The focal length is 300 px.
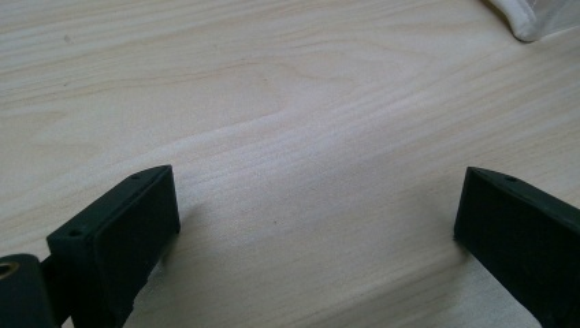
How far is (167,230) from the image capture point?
8.2cm

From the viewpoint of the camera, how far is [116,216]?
0.206ft

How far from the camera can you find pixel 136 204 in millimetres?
68

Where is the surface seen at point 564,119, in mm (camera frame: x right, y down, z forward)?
(110, -18, 118)

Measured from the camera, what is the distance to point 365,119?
118mm

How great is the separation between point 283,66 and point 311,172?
0.053m

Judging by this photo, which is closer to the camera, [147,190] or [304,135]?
[147,190]

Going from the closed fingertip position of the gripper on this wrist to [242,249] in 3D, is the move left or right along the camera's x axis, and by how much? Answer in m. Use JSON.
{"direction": "left", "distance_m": 0.025}

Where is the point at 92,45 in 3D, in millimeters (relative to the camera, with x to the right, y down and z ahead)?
(-92, -55, 137)

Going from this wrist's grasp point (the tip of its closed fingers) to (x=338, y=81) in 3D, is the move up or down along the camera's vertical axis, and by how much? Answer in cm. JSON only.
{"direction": "up", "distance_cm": 4.3}

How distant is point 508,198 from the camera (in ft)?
0.218

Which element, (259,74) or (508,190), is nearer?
(508,190)

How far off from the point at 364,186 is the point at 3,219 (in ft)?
0.412

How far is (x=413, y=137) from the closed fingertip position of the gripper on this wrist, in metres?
0.042

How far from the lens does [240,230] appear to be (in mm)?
100

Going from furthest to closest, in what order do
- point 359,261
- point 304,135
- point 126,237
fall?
point 304,135, point 359,261, point 126,237

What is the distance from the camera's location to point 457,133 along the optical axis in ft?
0.379

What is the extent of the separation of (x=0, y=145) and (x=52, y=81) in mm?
33

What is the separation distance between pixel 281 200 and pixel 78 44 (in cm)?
12.2

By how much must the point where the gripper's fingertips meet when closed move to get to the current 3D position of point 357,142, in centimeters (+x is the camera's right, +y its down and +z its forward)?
(1.6, -1.6, 0.0)

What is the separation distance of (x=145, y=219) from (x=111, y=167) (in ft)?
0.165

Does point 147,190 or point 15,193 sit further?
point 15,193

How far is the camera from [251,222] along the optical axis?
3.97 inches

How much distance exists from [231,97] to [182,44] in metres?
0.040

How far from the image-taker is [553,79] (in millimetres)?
127

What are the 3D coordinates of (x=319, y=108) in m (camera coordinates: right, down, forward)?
(0.012, -0.023, 0.121)

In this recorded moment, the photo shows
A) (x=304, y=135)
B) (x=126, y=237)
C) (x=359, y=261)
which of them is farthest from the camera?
(x=304, y=135)
